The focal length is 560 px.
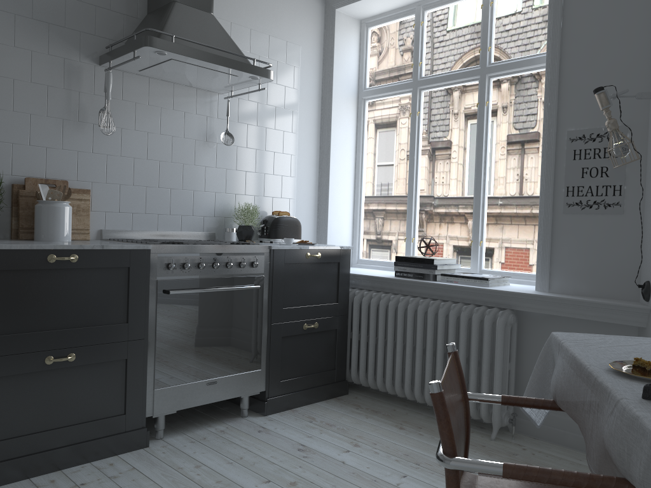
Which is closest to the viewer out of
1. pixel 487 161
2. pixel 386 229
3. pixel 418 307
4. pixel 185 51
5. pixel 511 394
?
pixel 185 51

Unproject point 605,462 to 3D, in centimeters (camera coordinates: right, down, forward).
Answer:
(61, 47, 122)

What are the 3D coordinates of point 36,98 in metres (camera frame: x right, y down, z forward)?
(-1.54, -0.78, 3.01)

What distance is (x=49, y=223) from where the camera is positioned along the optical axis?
2842 mm

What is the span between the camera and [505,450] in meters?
3.01

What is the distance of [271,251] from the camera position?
134 inches

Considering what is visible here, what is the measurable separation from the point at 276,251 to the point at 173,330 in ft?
2.62

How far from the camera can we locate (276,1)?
412 centimetres

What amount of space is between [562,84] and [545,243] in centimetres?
88

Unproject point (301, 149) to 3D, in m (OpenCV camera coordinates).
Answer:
(-0.18, -0.73, 4.36)

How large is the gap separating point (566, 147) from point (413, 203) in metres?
1.34

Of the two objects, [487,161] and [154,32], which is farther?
[487,161]

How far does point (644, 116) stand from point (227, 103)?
8.07 feet

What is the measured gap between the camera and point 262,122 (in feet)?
13.4

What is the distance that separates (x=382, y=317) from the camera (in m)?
3.74

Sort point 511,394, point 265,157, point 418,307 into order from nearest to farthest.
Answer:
point 511,394
point 418,307
point 265,157

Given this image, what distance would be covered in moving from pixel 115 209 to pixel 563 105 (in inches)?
104

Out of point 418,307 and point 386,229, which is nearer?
point 418,307

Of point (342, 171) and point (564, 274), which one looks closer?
point (564, 274)

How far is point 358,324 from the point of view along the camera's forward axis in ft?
12.8

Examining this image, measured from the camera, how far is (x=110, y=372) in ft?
8.99

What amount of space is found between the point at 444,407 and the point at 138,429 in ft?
7.00

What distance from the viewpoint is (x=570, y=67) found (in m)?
3.10
